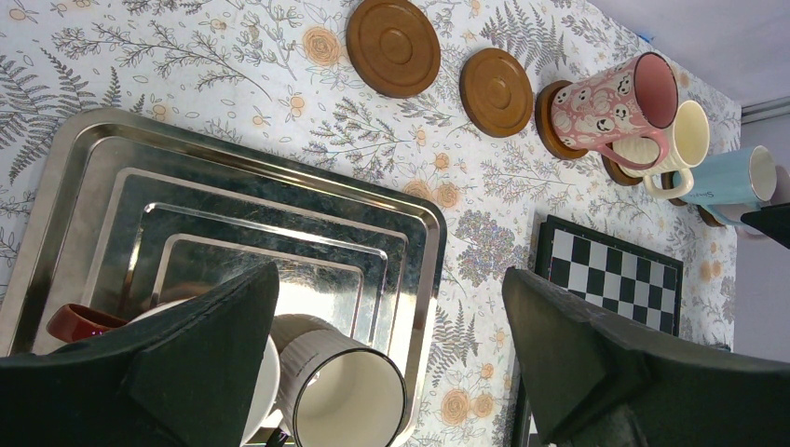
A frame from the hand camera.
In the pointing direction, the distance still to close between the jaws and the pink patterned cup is thirty-one centimetres.
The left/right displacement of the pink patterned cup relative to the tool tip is twenty-five centimetres to the right.
